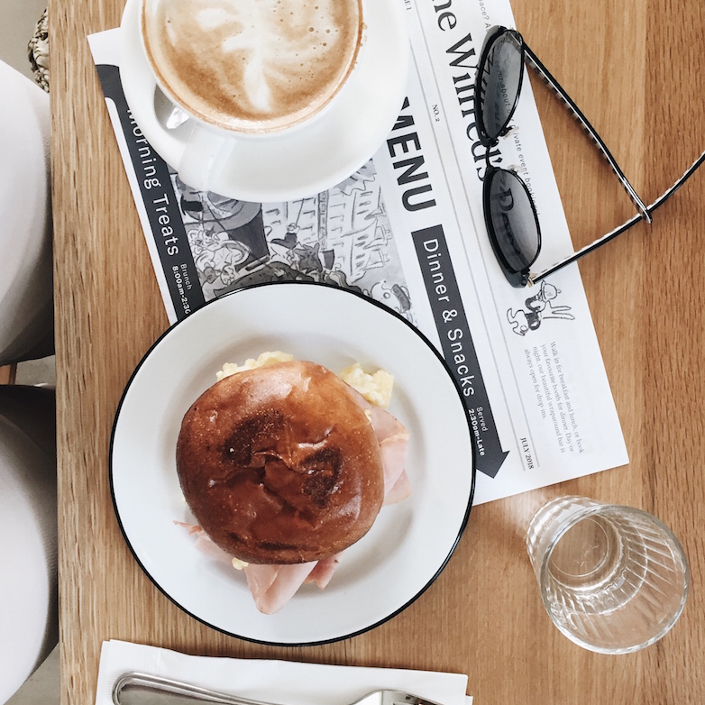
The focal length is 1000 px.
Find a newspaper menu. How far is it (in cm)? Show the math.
Pixel: (416, 236)
Opposite edges: (115, 31), (626, 462)
Size in pixels = √((626 - 115)² + (462 - 31)²) = 668 px
Actual size ≈ 35.6 cm
Distance = focal length · actual size / size in pixels = 1000 · 35.6 / 668 = 53.3 cm
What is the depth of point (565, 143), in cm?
53.0
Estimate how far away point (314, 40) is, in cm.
47.2
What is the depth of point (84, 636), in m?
0.53
